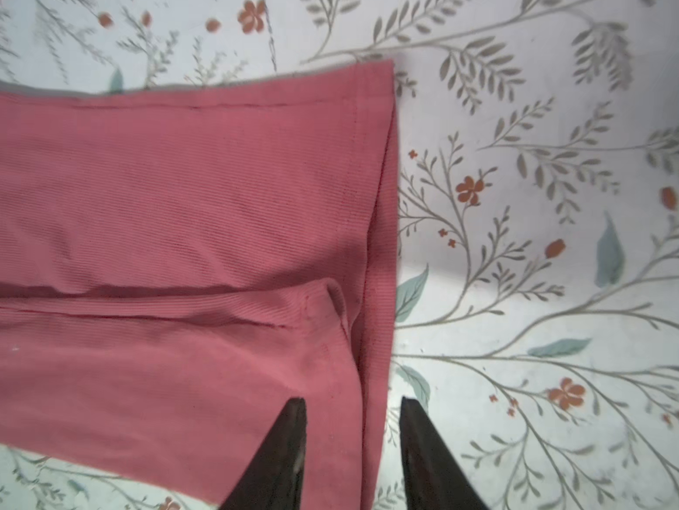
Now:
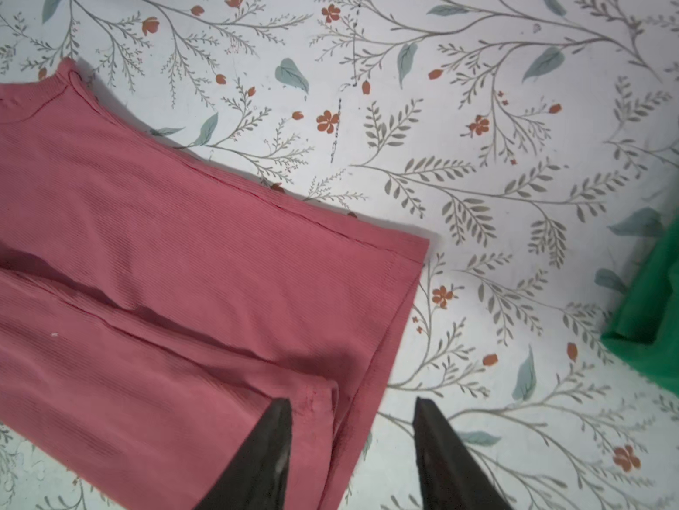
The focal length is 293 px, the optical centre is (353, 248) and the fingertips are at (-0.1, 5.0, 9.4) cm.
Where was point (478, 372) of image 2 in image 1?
[543, 269]
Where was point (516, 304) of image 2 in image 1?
[574, 163]
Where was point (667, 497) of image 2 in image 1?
out of view
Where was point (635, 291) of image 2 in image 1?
out of view
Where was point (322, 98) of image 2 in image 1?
out of view
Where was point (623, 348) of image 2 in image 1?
out of view
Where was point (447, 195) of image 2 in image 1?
[441, 49]
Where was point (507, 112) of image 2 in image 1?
out of view
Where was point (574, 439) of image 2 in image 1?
out of view
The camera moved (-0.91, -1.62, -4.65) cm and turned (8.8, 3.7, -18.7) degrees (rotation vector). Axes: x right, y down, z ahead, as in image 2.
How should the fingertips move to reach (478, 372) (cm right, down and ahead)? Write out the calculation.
Match in image 1: (543, 269)
Lens distortion: small
Corrected for the turn = (543, 269) rotated by (-8.8, -3.7, 18.7) degrees = (500, 370)
Disparity in x = 500 - 478 = 22 px
Pixels from centre = 500 - 353 = 147 px
Depth = (focal length * move right - pixels from centre * move ahead) / disparity = (293 * (-0.91) - 147 * (-4.65)) / 22 = (-266.63 - (-683.55)) / 22 = 416.92 / 22 = 19.0 cm
Right of the camera ~ 8.1 cm
Down from the camera ~ 7.5 cm
Offset = (right, down, depth) - fingertips = (8.1, 7.5, 19.0) - (-0.1, 5.0, 9.4) = (8.2, 2.5, 9.6) cm
Between the fingers? no
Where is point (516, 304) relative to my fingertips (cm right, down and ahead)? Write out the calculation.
Match in image 1: (574, 163)
Lens distortion: small
Corrected for the turn = (574, 163) rotated by (-8.8, -3.7, 18.7) degrees = (551, 279)
Disparity in x = 551 - 516 = 35 px
Pixels from centre = 551 - 353 = 198 px
Depth = (focal length * move right - pixels from centre * move ahead) / disparity = (293 * (-0.91) - 198 * (-4.65)) / 35 = (-266.63 - (-920.7)) / 35 = 654.07 / 35 = 18.7 cm
Right of the camera ~ 10.4 cm
Down from the camera ~ 3.3 cm
Offset = (right, down, depth) - fingertips = (10.4, 3.3, 18.7) - (-0.1, 5.0, 9.4) = (10.5, -1.7, 9.3) cm
Between the fingers? no
